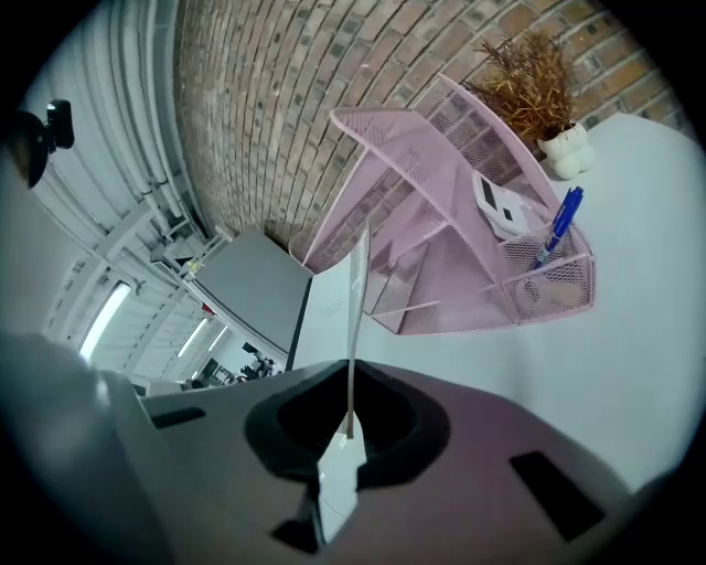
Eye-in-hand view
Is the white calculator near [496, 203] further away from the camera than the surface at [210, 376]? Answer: No.
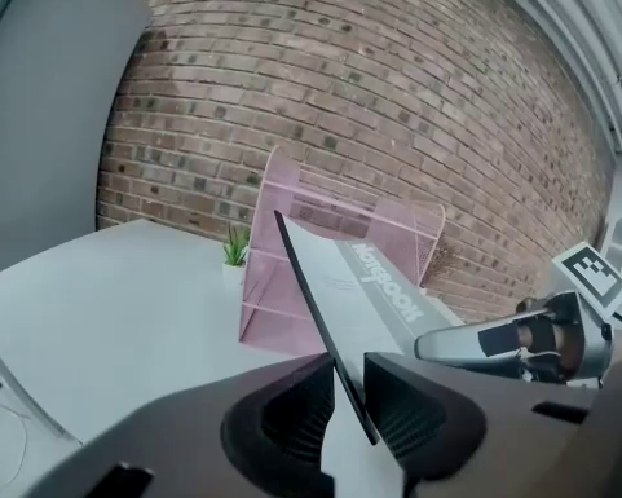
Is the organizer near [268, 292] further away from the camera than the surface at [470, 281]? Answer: No.
